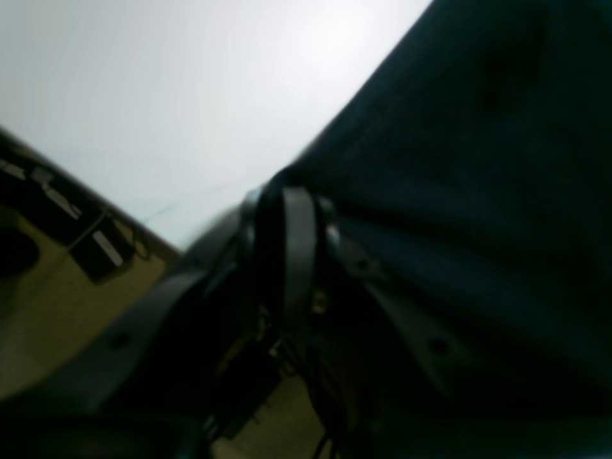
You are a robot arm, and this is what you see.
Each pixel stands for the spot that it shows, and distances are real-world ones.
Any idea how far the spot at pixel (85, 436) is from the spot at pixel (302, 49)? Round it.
About 13 centimeters
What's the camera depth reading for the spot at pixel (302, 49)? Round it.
About 13 centimeters
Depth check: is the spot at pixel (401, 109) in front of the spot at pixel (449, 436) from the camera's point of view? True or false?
False
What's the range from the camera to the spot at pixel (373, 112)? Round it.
About 14 centimeters
